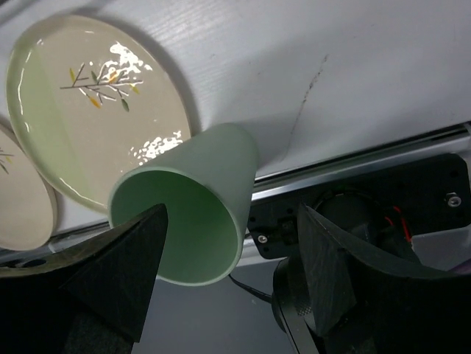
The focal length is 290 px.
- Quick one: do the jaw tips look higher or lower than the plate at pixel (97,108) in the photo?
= lower
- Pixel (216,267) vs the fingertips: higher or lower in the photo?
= lower
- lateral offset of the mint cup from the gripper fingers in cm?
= left 1.5
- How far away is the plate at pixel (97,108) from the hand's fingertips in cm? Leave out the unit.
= 20.9
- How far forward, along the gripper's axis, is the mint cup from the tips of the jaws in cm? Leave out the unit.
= 1.2
